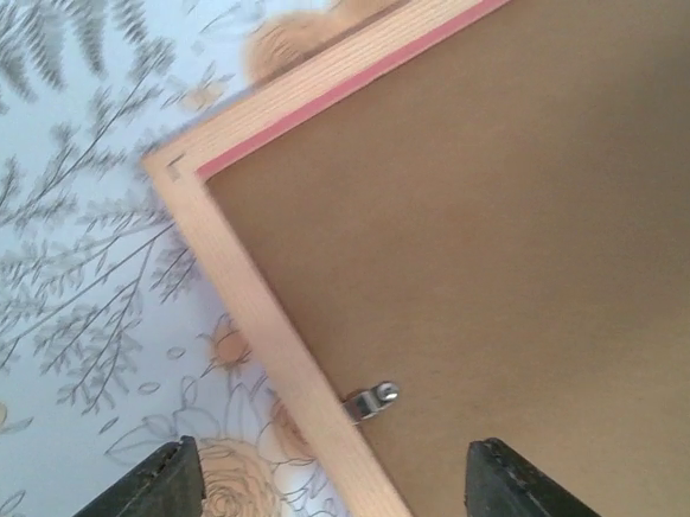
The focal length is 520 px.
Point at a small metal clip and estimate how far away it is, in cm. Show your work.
Pixel: (368, 402)
Edges: (347, 411), (398, 390)
Apparent size = √((398 - 347)² + (411 - 390)²) = 55 px
Actual size ≈ 1.9 cm
Distance = focal length · actual size / apparent size = 520 · 1.9 / 55 = 18.0 cm
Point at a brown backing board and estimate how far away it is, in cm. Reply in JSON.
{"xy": [529, 230], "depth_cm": 19.1}
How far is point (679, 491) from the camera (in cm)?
16.9
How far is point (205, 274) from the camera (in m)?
0.192
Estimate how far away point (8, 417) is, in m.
0.183
